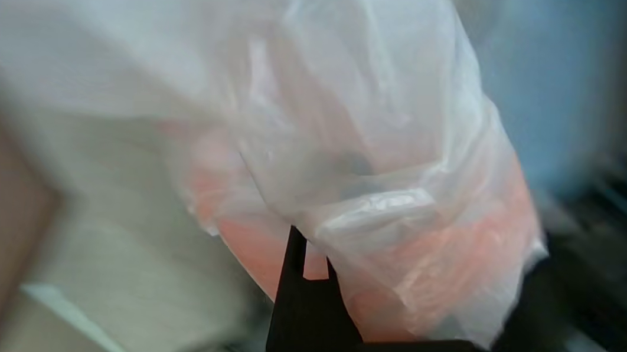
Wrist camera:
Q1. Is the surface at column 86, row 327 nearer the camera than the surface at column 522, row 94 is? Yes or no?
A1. Yes.

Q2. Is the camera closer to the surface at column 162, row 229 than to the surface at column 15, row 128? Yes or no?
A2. No.

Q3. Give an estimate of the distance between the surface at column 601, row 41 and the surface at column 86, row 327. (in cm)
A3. 145.3

